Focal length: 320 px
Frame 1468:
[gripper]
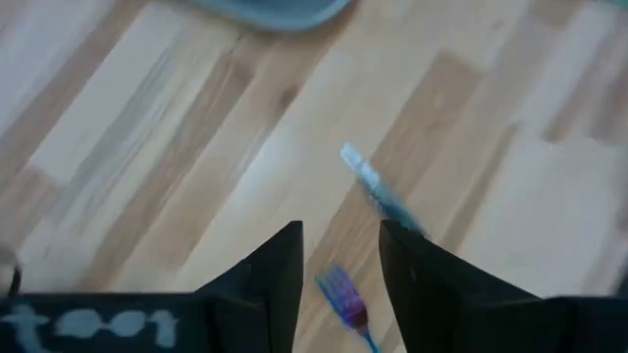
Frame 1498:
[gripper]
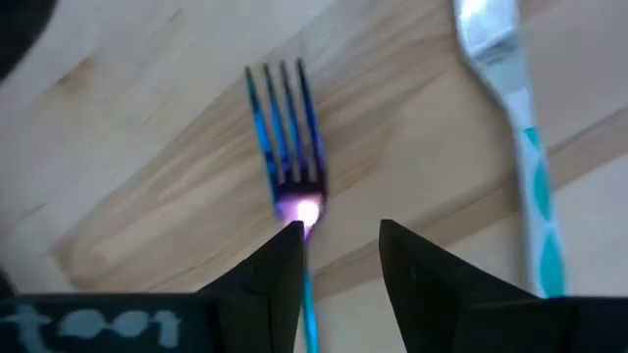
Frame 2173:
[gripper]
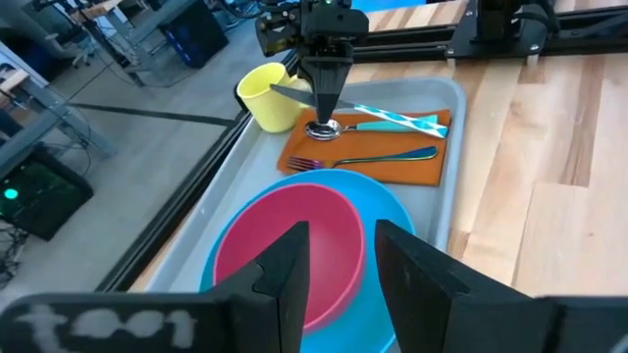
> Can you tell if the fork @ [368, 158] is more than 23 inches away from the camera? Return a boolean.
false
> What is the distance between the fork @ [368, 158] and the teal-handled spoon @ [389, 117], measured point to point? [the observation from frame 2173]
approximately 2.6 inches
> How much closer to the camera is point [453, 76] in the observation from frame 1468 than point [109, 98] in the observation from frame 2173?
136.4 inches
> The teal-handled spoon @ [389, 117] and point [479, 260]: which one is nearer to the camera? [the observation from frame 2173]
point [479, 260]
